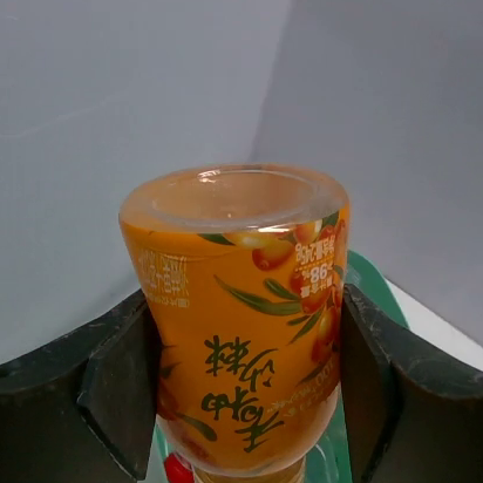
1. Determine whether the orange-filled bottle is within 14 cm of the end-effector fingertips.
Yes.
